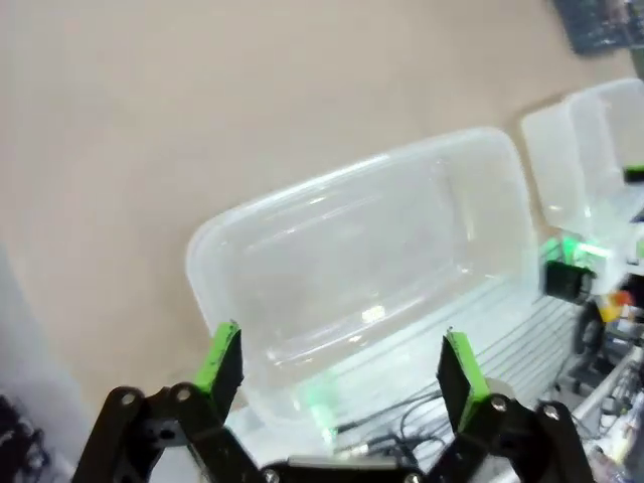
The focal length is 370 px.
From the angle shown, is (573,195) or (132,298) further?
(573,195)

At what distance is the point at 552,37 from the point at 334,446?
0.788 meters

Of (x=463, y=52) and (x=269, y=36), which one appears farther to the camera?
(x=463, y=52)

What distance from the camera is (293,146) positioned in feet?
1.213

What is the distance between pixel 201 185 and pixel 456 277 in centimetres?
32.7

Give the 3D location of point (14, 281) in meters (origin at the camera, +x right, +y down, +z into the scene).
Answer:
(-0.337, 0.038, 0.296)

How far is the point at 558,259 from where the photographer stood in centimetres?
70.5

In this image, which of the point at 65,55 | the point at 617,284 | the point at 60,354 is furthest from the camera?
the point at 617,284

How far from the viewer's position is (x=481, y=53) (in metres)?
0.431

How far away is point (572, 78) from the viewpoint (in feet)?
1.636

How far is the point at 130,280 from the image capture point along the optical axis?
1.103 feet

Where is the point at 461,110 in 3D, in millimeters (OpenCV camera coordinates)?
(180, -177, 428)

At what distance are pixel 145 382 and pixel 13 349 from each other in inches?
7.65

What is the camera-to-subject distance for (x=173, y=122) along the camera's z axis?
0.331 m

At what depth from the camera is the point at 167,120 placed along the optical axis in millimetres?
329

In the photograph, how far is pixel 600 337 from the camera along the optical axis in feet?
2.576

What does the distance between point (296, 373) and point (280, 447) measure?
14.3 centimetres

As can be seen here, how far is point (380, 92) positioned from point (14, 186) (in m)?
0.425

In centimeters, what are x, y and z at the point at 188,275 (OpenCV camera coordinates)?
(-13.3, 2.8, 34.6)

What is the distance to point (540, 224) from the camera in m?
0.495

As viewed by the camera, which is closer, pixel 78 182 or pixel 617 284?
pixel 78 182

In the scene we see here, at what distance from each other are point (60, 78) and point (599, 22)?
78.8 centimetres

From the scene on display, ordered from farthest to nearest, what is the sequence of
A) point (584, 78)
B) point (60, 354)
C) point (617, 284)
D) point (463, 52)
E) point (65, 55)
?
point (617, 284) > point (584, 78) > point (463, 52) > point (60, 354) > point (65, 55)
